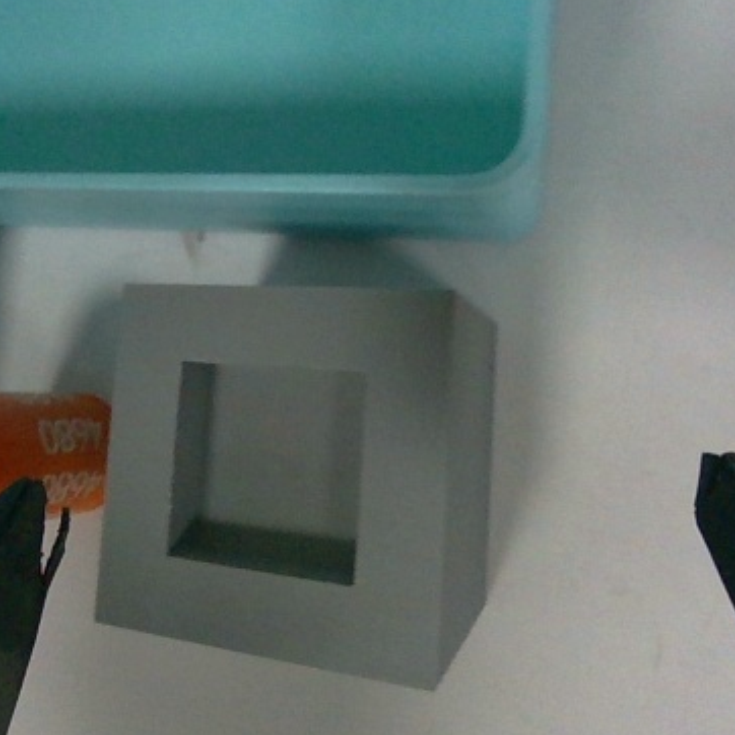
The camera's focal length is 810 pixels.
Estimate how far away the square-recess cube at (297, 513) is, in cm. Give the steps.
Physical span ≈ 8.7 cm
Edge pixels: (286, 660), (315, 289)
Apparent span = √((315 - 286)² + (660 - 289)²) = 372 px
Distance from the camera = focal length × physical span / apparent span = 810 × 8.7 / 372 = 18.9 cm
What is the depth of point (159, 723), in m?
0.289
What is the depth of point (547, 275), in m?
0.259
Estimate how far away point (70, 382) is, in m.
0.320
